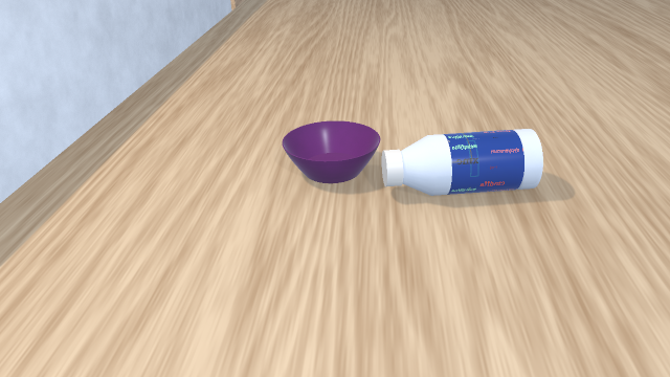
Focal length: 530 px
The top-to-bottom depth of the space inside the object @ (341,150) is 2.7 cm.
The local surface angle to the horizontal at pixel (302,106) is 0°.
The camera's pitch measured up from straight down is 61°.
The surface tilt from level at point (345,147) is 56°.
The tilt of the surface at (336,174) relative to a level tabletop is 58°.
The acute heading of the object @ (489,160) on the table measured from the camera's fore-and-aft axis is 87°.
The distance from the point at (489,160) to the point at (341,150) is 15.2 cm.
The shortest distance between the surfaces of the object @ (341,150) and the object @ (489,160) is 1.1 cm.
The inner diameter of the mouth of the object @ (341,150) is 8.7 cm.
